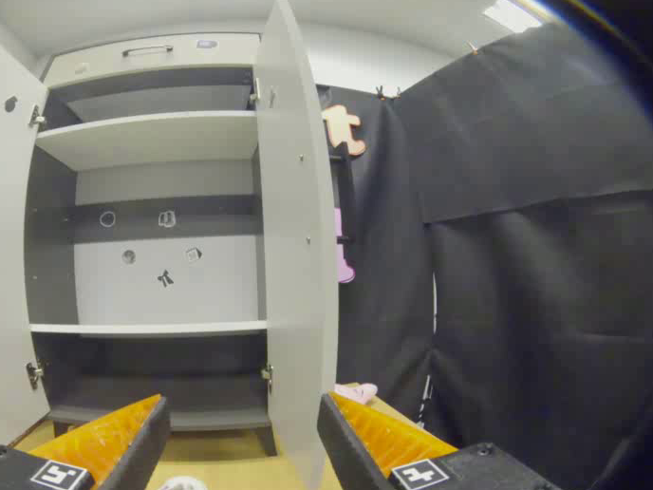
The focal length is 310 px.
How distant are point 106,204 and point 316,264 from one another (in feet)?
2.215

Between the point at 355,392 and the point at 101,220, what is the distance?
87.7cm

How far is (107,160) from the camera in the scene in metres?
0.602

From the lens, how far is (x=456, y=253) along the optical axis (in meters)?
1.091

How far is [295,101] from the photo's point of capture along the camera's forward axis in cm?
31.7

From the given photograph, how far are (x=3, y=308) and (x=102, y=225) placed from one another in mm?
409

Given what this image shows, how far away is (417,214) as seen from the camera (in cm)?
119.9

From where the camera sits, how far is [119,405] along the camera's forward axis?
0.408m

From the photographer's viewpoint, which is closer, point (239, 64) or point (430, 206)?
point (239, 64)

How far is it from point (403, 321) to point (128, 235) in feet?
3.343

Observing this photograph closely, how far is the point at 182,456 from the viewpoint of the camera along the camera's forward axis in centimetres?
40.9

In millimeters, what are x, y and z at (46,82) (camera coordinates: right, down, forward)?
(-553, -463, 358)

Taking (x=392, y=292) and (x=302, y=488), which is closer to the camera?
(x=302, y=488)

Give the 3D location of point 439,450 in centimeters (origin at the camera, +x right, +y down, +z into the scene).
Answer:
(5.1, 8.2, 8.5)

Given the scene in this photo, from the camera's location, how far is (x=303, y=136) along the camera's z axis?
0.307 metres

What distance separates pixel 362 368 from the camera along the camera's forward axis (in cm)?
107.8

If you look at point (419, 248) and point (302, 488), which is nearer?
point (302, 488)
